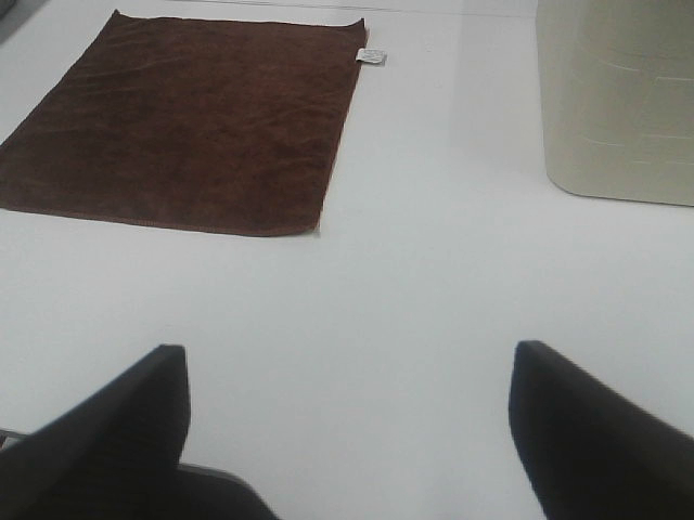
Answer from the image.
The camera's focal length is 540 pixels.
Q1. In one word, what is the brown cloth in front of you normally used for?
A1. Wiping

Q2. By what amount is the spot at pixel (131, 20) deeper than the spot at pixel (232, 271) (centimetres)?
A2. 22.0 centimeters

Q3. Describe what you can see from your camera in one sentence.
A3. A dark brown cloth with a small white tag lies flat on a white table, with part of a beige object at the upper right and dark gripper parts along the bottom edge.

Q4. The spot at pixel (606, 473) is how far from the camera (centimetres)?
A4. 8.3 centimeters

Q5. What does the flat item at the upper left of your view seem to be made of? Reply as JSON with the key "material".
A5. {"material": "fabric"}

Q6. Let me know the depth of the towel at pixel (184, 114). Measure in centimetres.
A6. 53.9 centimeters

